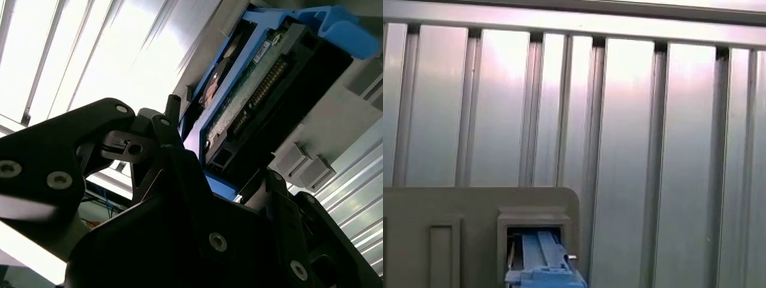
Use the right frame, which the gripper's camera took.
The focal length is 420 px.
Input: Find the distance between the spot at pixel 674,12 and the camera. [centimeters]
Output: I'd say 27.7 cm.
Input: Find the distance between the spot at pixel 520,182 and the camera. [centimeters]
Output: I'd say 25.7 cm.
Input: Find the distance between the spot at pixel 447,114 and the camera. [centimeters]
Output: I'd say 25.5 cm.
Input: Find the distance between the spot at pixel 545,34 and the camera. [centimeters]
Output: I'd say 26.5 cm.
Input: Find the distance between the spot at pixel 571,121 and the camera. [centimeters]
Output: I'd say 26.4 cm.
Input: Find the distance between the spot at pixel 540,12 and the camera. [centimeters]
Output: I'd say 26.4 cm.
